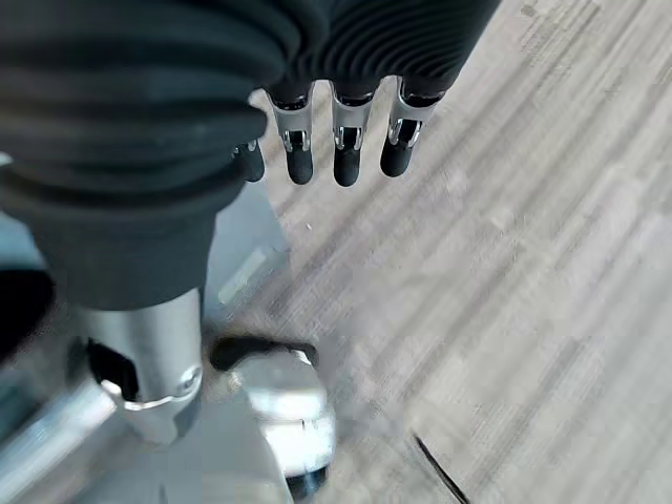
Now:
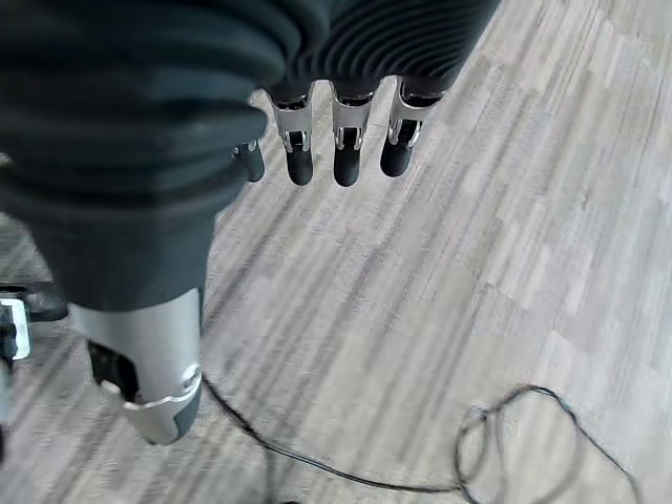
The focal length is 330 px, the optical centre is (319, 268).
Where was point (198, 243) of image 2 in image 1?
on the gripper
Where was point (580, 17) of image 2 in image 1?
out of view
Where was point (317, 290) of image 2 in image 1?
[515, 371]
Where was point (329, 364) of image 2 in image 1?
[523, 446]
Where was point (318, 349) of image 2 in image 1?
[513, 429]
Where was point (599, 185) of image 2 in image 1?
out of view
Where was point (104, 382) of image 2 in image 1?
on the gripper
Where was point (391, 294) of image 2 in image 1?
[593, 384]
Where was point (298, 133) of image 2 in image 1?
on the gripper
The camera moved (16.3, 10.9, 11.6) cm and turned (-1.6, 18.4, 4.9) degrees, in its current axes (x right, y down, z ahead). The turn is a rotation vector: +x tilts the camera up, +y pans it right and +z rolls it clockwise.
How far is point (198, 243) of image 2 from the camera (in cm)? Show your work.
Match in image 1: it moves with the camera, so can't triangulate
Depth ≈ 6.1 cm
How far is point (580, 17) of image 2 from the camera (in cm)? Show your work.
Match in image 1: out of view, so can't triangulate
Depth ≈ 91.1 cm
